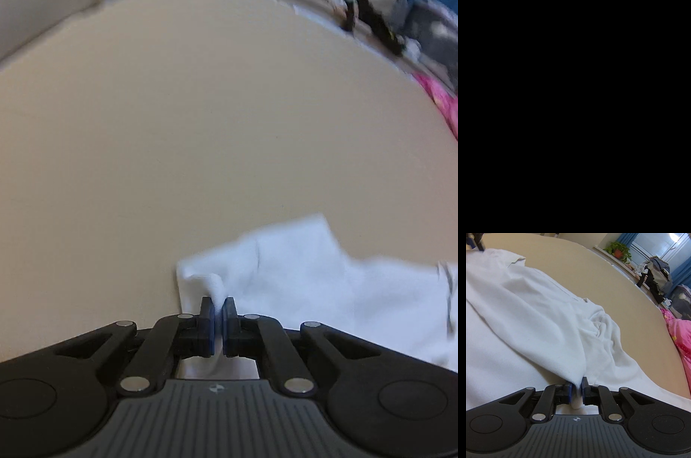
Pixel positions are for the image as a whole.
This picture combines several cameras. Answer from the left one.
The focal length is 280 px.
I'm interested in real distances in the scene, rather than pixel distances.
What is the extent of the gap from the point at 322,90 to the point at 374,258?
1.019 feet

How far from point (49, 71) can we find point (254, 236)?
30.5 centimetres

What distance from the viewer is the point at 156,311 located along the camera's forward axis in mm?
160

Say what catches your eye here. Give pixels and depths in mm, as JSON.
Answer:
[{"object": "beige table", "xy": [114, 154], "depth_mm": 210}, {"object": "white garment", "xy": [306, 274], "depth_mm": 198}]

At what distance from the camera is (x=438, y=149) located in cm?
54.3

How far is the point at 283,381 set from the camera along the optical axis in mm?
61

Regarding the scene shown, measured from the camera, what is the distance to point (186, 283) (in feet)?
0.56

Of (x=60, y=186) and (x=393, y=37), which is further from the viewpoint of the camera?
(x=393, y=37)

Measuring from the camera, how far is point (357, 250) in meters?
0.24

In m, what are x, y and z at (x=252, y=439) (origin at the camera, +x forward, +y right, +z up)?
(0.043, 0.005, -0.040)

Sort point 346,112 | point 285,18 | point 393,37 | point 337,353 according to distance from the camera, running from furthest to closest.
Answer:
point 393,37, point 285,18, point 346,112, point 337,353

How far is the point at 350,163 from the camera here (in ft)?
1.04

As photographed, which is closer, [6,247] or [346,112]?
[6,247]

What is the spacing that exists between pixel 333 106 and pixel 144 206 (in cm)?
35.0

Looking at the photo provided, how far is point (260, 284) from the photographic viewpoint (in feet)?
0.60

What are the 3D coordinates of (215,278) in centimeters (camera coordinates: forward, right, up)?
(17.1, -0.9, -3.1)

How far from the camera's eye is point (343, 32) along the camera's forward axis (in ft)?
2.95

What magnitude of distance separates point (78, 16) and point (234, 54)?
0.31 metres
